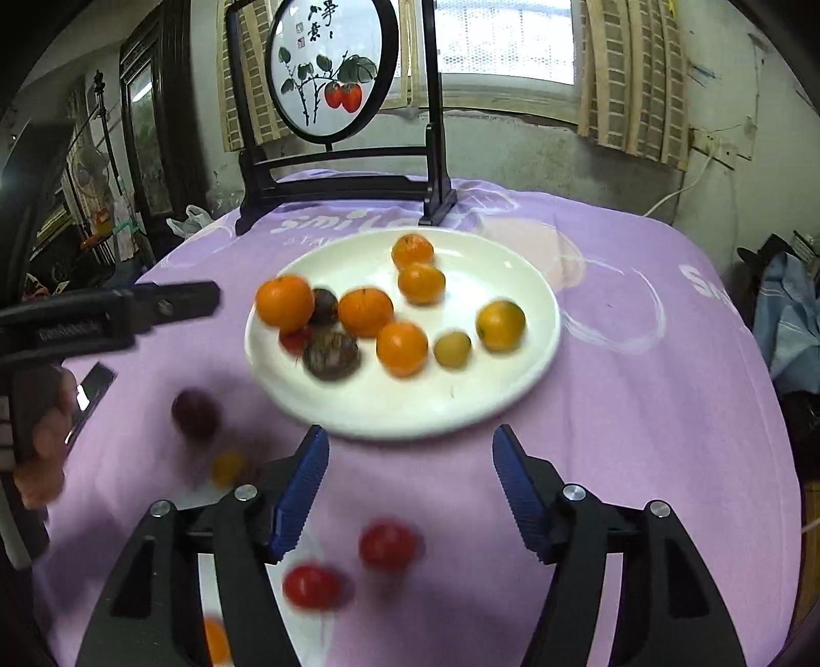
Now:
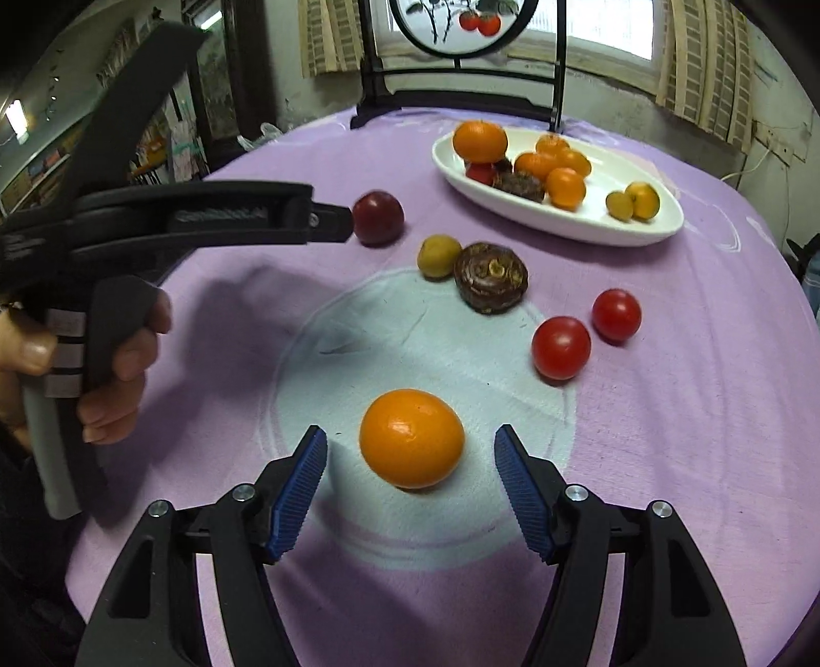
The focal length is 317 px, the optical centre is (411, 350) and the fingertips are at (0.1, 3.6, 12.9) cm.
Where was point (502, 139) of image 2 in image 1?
[306, 299]
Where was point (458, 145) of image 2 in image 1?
[260, 313]
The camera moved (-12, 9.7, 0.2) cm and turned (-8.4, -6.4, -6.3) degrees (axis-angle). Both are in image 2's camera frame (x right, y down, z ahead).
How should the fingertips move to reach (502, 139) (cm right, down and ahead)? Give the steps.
Match in image 1: (306, 299)
Lens distortion: too large to triangulate
Depth ~ 20.6 cm
Right of the camera ~ 7.3 cm
Down from the camera ~ -16.9 cm
Offset = (right, down, depth) - fingertips = (7.3, -16.9, 20.6) - (0.1, 3.6, 12.9) = (7.2, -20.5, 7.7) cm
Would closing now pinch that exact spot? no
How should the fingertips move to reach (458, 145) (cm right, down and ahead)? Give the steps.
Match in image 1: (260, 313)
Lens distortion: too large to triangulate
Depth ~ 21.7 cm
Right of the camera ~ 3.8 cm
Down from the camera ~ -16.6 cm
Offset = (right, down, depth) - fingertips = (3.8, -16.6, 21.7) - (0.1, 3.6, 12.9) = (3.7, -20.2, 8.8) cm
Would closing now pinch that exact spot? no
